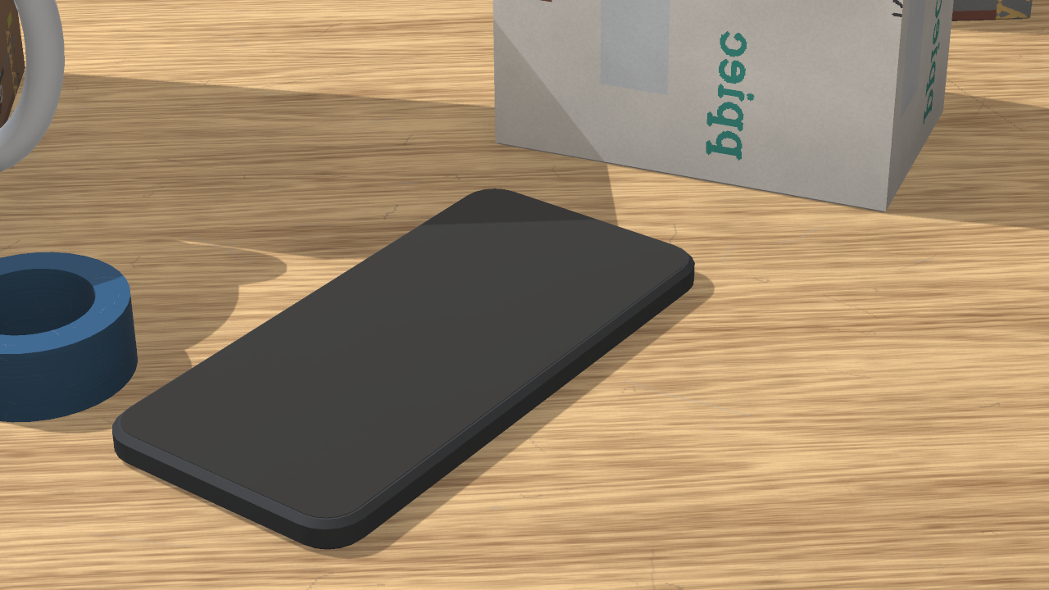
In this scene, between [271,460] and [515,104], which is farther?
[515,104]

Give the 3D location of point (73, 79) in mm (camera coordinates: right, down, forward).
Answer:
(-141, -67, 700)

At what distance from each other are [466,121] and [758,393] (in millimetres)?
168

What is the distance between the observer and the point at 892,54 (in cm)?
59.5

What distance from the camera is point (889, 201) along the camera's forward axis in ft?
2.036

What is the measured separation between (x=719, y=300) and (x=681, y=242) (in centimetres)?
3.2

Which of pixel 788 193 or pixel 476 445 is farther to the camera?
pixel 788 193

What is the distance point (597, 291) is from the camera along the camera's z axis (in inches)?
22.33

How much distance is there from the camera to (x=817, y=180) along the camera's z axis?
2.040ft

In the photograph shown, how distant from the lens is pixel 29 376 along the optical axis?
526mm

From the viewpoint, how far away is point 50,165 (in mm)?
648

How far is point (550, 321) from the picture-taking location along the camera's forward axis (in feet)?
1.819

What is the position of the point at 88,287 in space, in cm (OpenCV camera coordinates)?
(-10.8, -0.2, 55.3)

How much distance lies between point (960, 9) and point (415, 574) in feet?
1.102

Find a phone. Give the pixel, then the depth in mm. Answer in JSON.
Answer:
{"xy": [401, 365], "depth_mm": 537}

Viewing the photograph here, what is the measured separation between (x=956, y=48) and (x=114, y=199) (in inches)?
10.68

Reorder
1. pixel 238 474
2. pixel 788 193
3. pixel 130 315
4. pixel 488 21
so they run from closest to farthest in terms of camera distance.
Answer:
1. pixel 238 474
2. pixel 130 315
3. pixel 788 193
4. pixel 488 21

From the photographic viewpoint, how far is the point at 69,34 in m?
0.729
